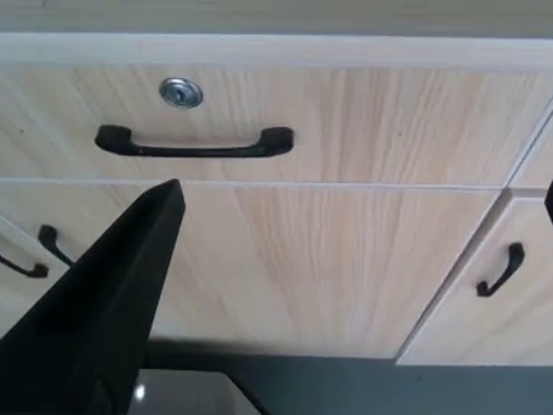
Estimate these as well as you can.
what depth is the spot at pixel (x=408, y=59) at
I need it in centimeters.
25.5 cm
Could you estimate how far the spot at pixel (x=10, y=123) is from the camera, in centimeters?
32.9 cm
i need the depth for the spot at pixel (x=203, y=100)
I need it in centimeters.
29.4 cm
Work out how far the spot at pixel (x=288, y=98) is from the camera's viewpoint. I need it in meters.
0.288 m
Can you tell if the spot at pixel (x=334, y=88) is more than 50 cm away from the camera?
no
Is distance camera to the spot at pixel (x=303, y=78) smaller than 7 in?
no
